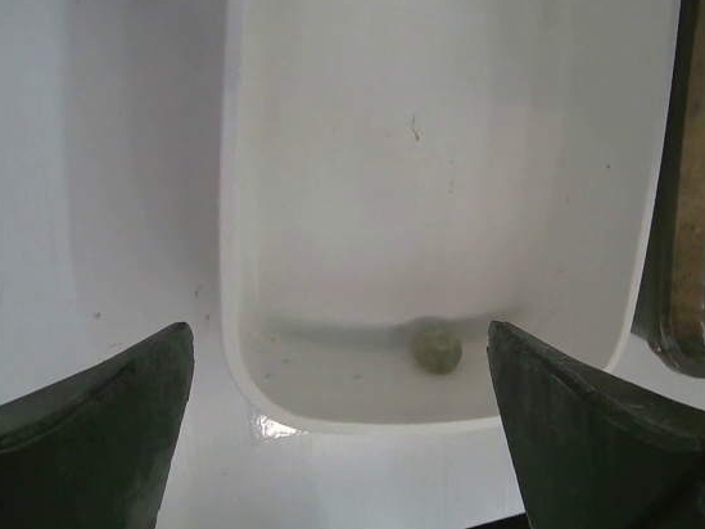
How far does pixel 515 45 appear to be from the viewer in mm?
372

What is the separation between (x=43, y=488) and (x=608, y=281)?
0.359 meters

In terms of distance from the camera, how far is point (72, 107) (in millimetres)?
285

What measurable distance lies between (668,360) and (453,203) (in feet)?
0.680

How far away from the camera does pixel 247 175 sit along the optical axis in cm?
32.0

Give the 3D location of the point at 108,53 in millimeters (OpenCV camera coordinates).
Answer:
(-141, -122, 287)

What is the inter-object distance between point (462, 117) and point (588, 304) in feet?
0.539

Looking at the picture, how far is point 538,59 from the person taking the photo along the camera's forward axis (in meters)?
0.380

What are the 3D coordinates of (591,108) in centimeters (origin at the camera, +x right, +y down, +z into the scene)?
(17.8, -11.6, 37.4)

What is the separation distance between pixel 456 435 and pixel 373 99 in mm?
268

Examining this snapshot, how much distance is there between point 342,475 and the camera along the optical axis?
37.3 centimetres

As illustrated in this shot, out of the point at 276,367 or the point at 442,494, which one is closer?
the point at 276,367

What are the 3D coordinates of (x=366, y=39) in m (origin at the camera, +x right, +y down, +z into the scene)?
(0.009, -0.151, 0.335)

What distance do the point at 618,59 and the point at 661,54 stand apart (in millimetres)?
34

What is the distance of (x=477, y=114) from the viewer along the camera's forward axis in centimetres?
36.9

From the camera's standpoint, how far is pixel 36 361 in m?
0.296

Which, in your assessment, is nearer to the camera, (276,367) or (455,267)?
(276,367)

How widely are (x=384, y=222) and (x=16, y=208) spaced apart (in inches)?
8.98

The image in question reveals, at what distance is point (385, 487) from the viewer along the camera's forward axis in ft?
1.272

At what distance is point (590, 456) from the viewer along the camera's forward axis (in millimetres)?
87

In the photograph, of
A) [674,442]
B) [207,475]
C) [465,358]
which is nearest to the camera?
[674,442]

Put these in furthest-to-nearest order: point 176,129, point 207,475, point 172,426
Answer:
point 207,475 > point 176,129 > point 172,426

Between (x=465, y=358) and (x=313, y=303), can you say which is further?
(x=465, y=358)
